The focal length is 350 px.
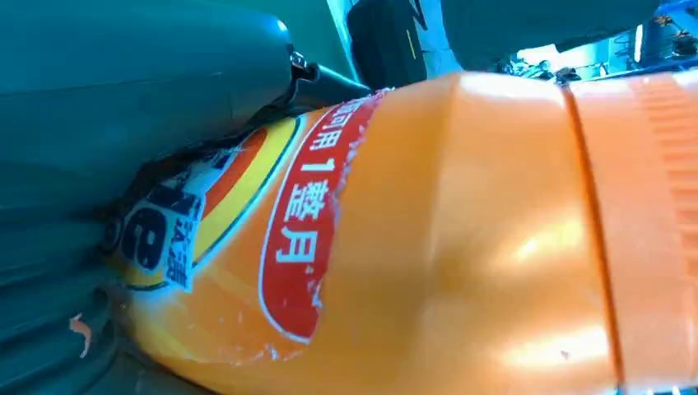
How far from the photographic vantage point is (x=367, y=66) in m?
0.831

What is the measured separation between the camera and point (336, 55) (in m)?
0.737
